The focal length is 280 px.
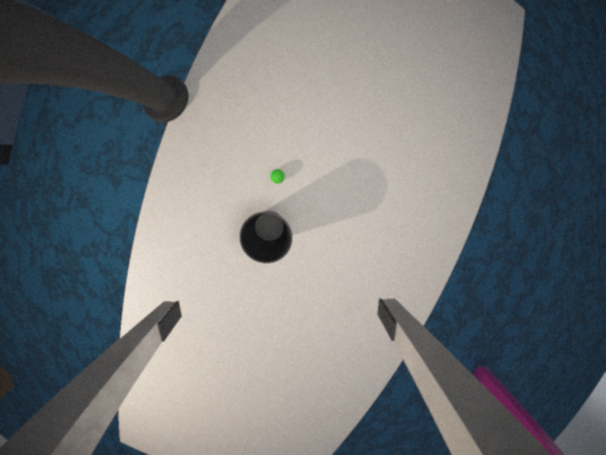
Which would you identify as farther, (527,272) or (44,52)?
(527,272)

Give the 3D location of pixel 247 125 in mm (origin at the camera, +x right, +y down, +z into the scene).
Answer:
(-99, -181, 475)

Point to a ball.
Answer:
(277,176)

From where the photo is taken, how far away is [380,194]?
513mm

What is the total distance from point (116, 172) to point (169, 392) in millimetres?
944

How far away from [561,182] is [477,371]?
1.267 metres

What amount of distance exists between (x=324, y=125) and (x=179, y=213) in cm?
31.3

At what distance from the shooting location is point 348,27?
445 millimetres

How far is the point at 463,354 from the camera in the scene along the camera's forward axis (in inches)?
53.21

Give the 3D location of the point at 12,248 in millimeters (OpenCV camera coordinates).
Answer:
(-1770, 130, 1066)

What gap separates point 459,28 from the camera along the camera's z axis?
0.449m

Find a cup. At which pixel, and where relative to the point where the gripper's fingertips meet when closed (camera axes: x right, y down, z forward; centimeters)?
[266, 237], offset (-5.4, -2.1, 38.4)

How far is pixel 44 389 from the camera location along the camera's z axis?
1281 millimetres

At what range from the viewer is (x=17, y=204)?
1.021 m

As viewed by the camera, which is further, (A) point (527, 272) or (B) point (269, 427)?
(A) point (527, 272)

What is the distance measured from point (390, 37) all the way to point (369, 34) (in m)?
0.043

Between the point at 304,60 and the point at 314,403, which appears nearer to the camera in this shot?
the point at 304,60

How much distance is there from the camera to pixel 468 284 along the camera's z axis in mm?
1254

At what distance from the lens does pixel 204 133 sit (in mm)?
472
